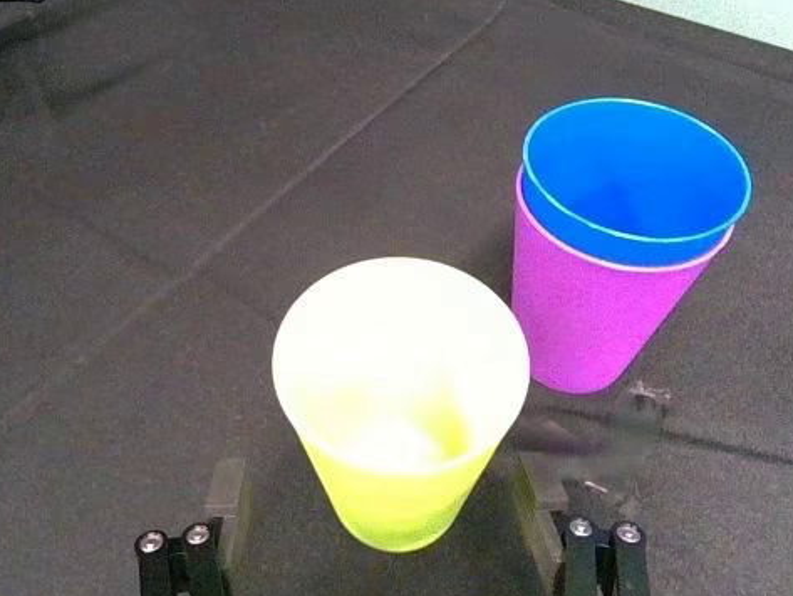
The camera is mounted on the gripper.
Does the blue cup at pixel (632, 182) fit in 10cm of space side to side?
Options: No | Yes
Yes
I'd like the distance from the camera to the purple cup at pixel (585, 311).
Options: 14cm | 29cm | 20cm
20cm
The blue cup at pixel (632, 182) — depth?
Options: 34cm | 23cm
23cm
